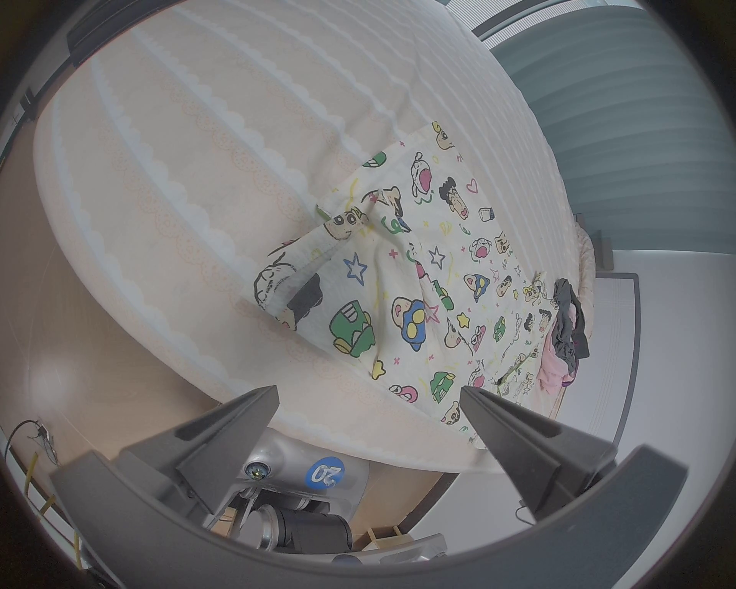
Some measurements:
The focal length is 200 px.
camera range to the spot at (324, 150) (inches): 6.2
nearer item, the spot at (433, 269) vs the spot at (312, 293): spot at (312, 293)
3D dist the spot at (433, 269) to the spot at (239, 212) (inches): 7.8
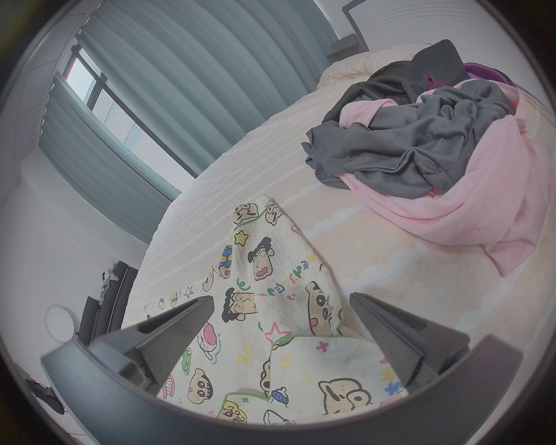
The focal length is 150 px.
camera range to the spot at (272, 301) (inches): 5.3
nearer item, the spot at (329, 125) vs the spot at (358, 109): spot at (358, 109)
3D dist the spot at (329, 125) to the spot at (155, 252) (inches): 33.8
